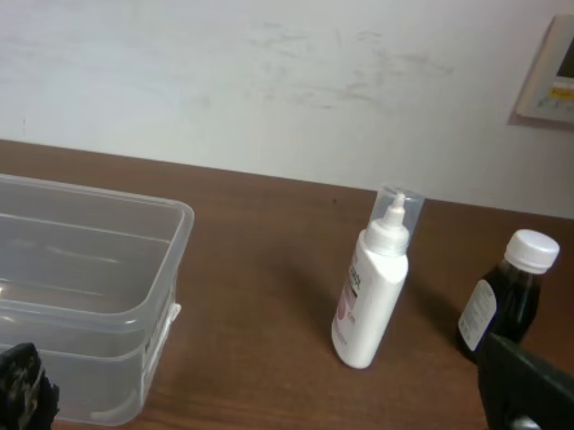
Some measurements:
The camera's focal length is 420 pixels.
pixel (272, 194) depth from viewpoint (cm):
57.5
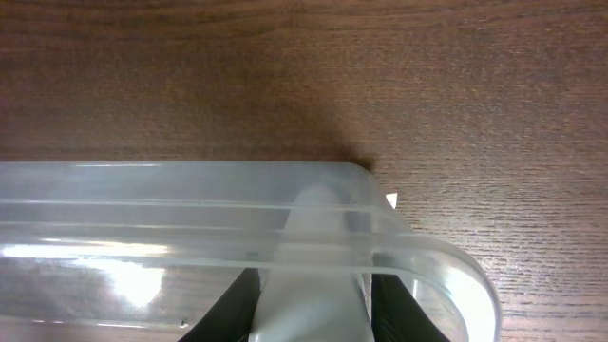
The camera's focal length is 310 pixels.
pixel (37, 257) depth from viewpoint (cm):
19.4
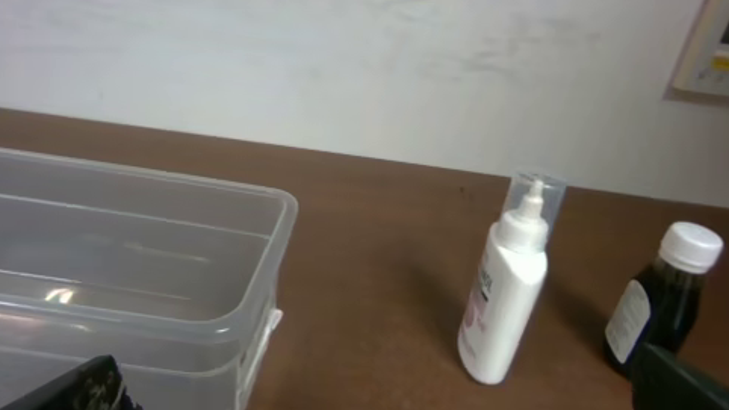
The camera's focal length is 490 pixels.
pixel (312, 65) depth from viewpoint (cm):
58.4
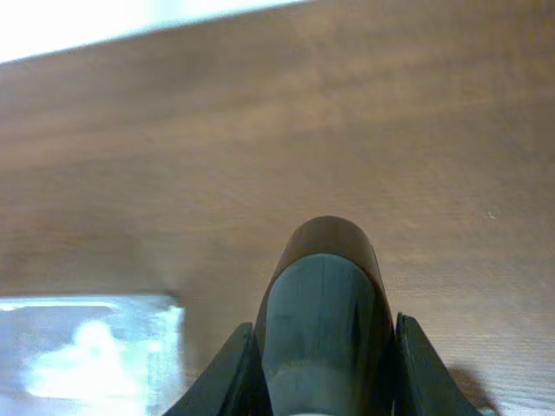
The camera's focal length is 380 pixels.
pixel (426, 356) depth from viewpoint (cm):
7.2
